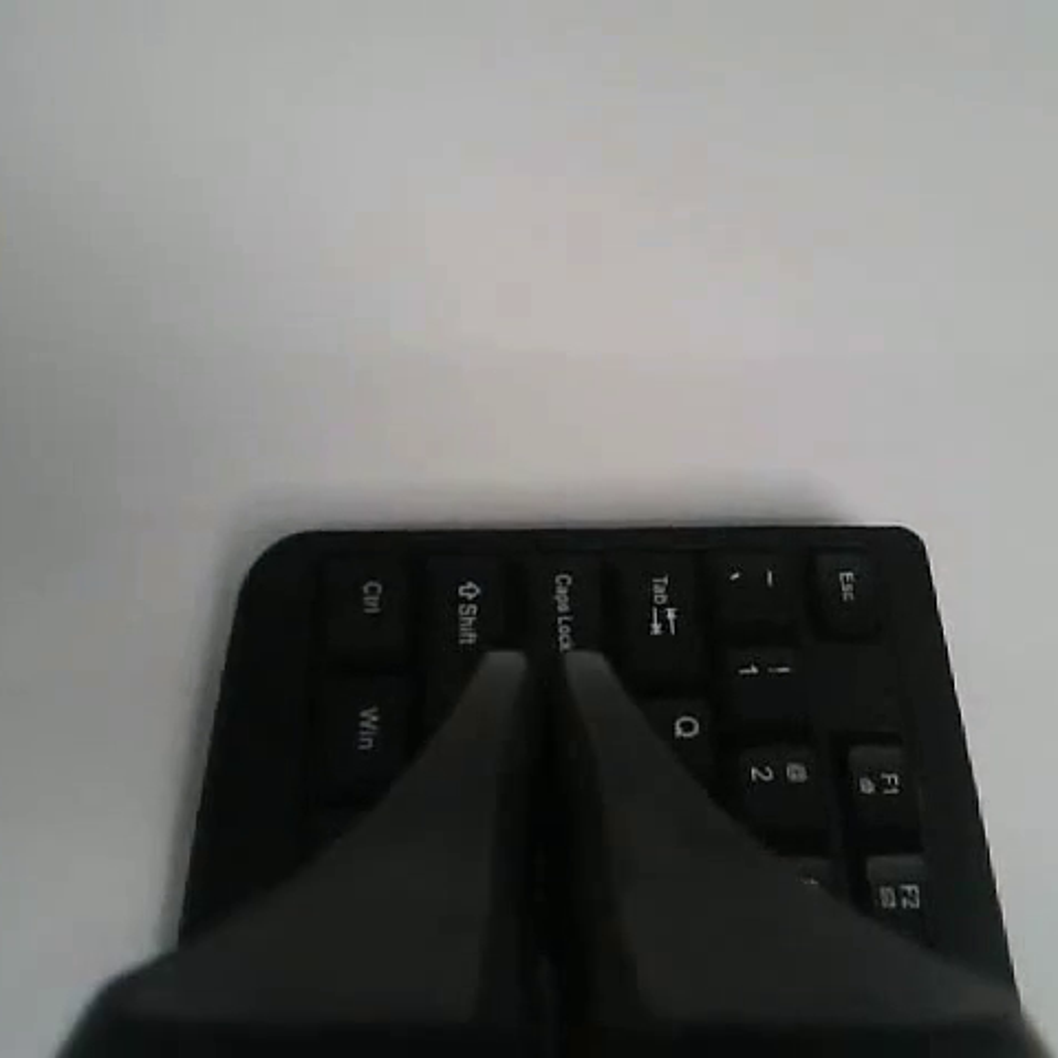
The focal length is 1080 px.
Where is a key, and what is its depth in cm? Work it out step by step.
Pixel: (366, 589)
Edge pixels: (364, 558), (364, 662)
Size in pixels = 662 - 558 = 104 px
Actual size ≈ 2.0 cm
Distance = focal length * actual size / size in pixels = 1080 * 2.0 / 104 = 20.8 cm
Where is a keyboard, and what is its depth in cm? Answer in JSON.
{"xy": [779, 651], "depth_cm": 20.9}
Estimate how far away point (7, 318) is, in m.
0.243
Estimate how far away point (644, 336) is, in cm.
26.0
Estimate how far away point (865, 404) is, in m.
0.259
